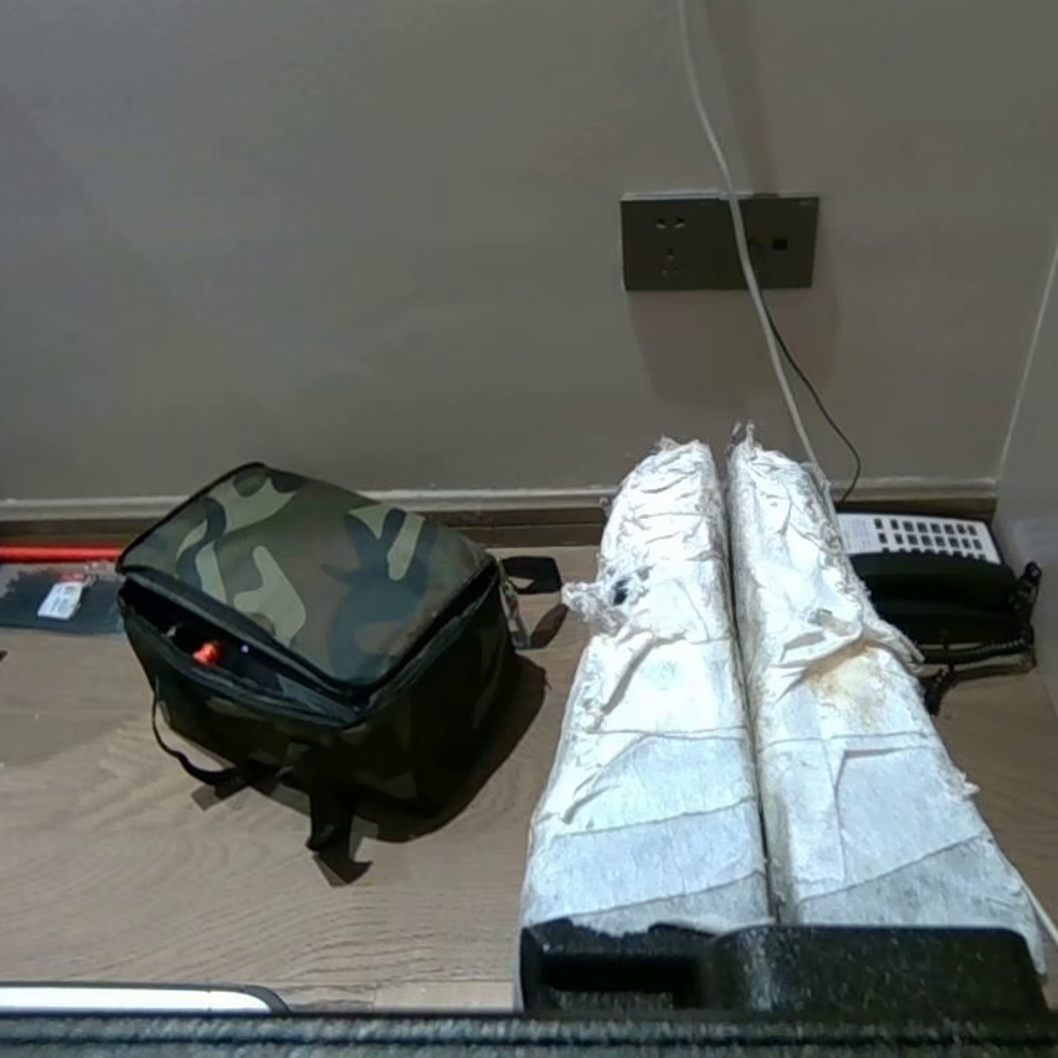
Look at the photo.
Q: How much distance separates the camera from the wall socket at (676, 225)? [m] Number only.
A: 0.84
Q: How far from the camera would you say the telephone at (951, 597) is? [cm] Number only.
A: 94
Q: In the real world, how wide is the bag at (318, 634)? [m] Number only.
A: 0.36
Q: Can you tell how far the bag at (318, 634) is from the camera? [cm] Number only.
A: 78
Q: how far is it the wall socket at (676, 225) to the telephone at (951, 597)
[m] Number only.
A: 0.44
